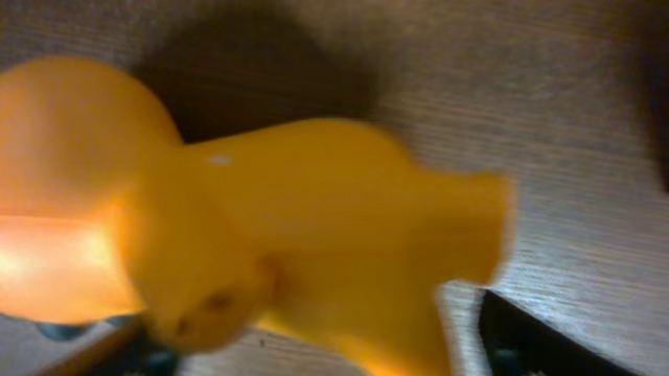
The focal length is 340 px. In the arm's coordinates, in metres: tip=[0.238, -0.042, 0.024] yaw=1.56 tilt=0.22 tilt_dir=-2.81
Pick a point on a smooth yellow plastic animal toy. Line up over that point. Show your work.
Smooth yellow plastic animal toy: at (293, 240)
Where the gripper would land: (332, 308)
Error right in the image: about -0.007 m
Error up in the image: about 0.026 m
Image right, in the arm's axes = (cos(yaw), sin(yaw)) = (cos(1.56), sin(1.56)) = (0.011, 1.000)
Image up, in the arm's axes = (-sin(yaw), cos(yaw)) = (-1.000, 0.011)
Move = error right * image right + error up * image up = -0.007 * (0.011, 1.000) + 0.026 * (-1.000, 0.011) = (-0.026, -0.007) m
New position = tip + move = (0.238, -0.042) + (-0.026, -0.007) = (0.212, -0.049) m
Length of the move = sqrt((-0.026)^2 + (-0.007)^2) = 0.027 m
Lined up before moving (within 0.02 m)? 0.027 >= 0.02, so no
